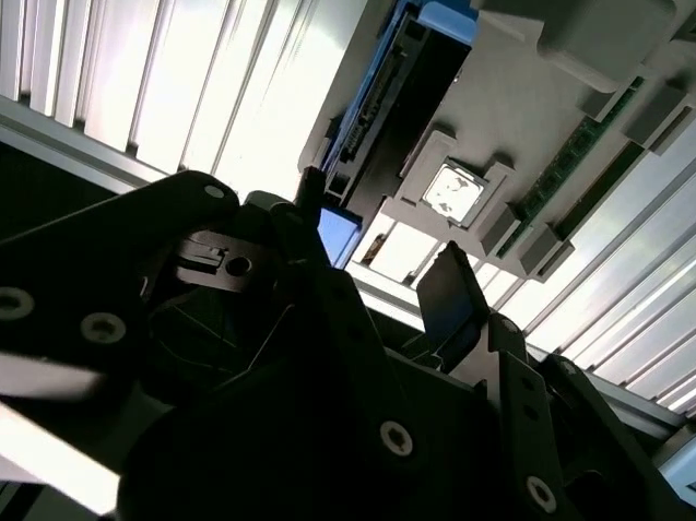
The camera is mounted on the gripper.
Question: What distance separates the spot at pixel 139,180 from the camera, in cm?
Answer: about 33.1 cm

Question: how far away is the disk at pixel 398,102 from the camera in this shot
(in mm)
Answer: about 138 mm

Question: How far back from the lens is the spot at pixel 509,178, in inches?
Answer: about 11.5 in

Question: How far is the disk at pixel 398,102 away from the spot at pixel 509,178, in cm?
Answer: about 18.0 cm

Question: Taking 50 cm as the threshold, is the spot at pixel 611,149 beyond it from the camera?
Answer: no

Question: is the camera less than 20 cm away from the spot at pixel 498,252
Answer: no

